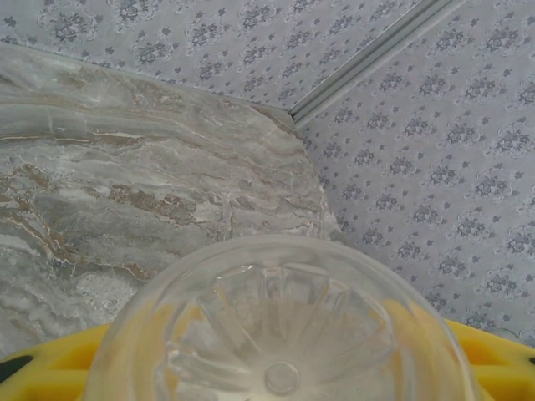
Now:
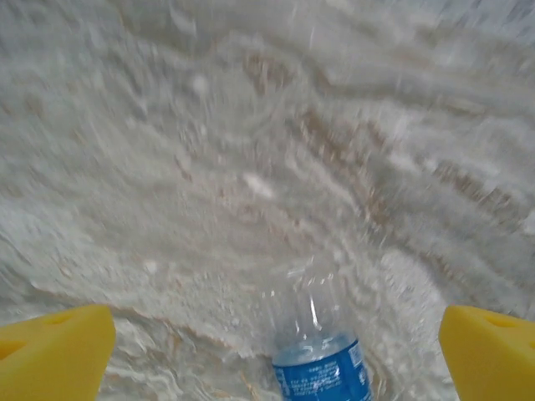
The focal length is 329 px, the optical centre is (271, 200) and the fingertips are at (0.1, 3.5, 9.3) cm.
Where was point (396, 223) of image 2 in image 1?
[83, 250]
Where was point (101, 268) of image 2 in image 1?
out of view
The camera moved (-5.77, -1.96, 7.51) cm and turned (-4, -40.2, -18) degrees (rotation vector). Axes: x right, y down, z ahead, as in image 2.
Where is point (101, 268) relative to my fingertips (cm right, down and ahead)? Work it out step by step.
In image 1: out of view, so can't triangulate
Estimated depth: about 25.8 cm
Right of the camera: about -13.5 cm
Down from the camera: about 5.4 cm
Offset = (right, down, depth) - fingertips = (-13.5, 5.4, 25.8) - (0.1, 3.5, 9.3) = (-13.6, 1.9, 16.5) cm
If I closed now, would that point be between the fingertips? no
